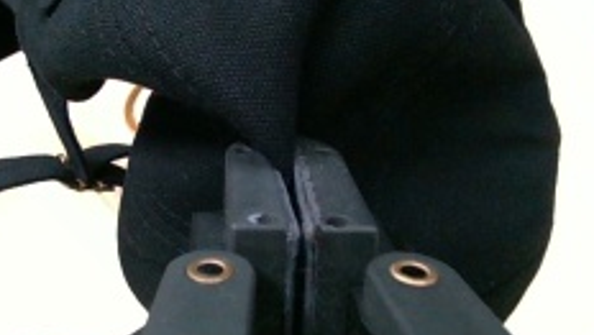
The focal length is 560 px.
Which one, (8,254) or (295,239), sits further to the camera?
(8,254)

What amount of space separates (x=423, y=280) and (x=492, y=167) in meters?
0.085

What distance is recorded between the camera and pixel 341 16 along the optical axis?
107 mm

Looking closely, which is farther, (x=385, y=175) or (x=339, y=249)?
(x=385, y=175)

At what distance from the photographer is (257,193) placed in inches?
3.48

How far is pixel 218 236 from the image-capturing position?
0.301 ft

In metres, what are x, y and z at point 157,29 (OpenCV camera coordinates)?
(-0.026, -0.026, 0.101)

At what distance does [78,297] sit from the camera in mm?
328

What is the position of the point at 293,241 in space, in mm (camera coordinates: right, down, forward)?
(-1, 11, 81)

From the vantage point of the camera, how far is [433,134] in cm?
14.1

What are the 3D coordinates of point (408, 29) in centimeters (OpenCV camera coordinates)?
(2.2, -2.8, 11.4)

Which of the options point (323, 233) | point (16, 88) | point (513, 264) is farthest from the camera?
point (16, 88)

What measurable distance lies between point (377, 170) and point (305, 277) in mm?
62

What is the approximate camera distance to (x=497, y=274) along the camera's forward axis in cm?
15.6

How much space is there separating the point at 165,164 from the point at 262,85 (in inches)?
1.84

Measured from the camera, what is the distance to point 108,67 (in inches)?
4.65

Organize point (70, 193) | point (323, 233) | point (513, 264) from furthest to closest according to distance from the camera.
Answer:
point (70, 193) → point (513, 264) → point (323, 233)

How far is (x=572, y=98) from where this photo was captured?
397 millimetres

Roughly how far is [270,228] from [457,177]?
81 mm

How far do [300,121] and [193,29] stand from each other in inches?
1.31

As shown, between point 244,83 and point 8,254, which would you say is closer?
point 244,83

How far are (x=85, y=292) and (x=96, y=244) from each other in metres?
0.040

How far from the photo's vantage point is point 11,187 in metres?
0.416
